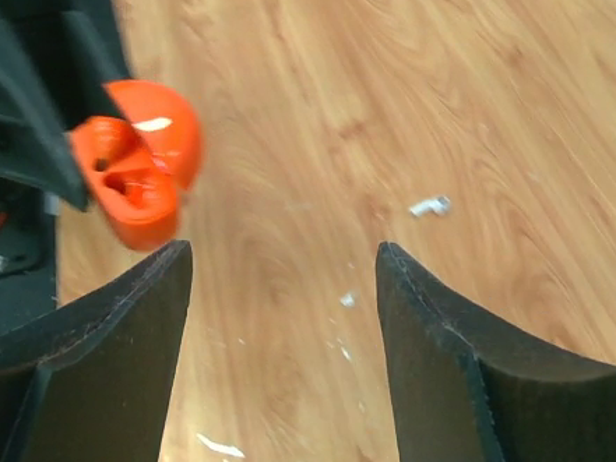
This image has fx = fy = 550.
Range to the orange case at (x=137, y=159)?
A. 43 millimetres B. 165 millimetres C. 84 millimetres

B. 165 millimetres

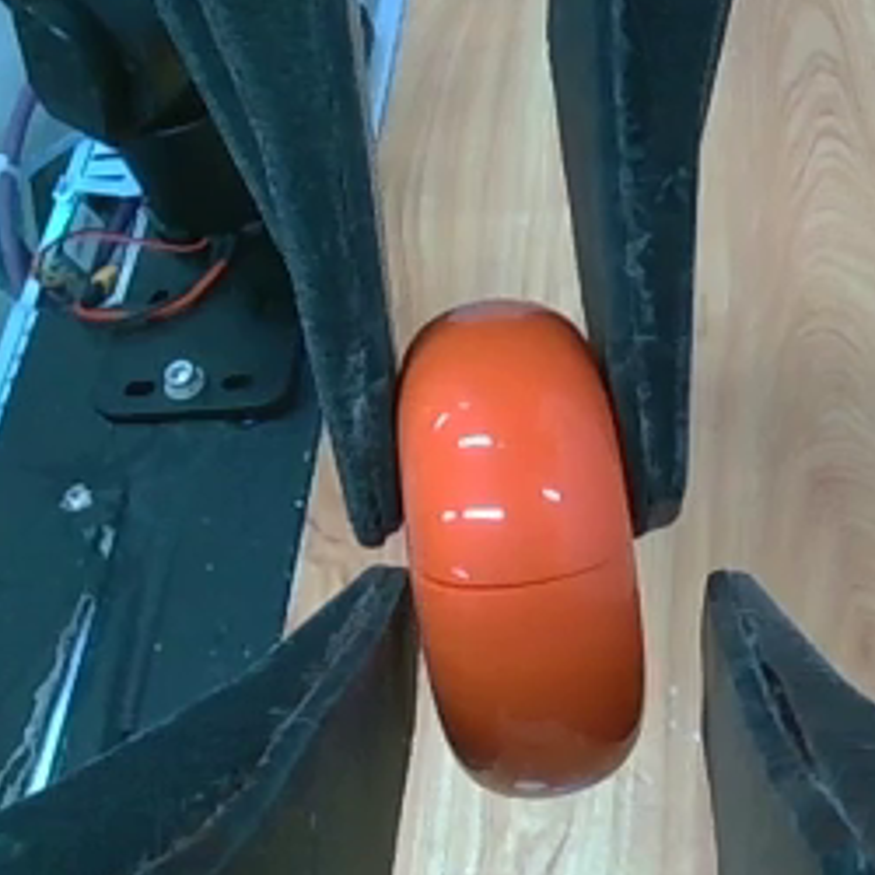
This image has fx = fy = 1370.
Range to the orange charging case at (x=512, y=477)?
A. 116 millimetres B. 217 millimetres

A. 116 millimetres

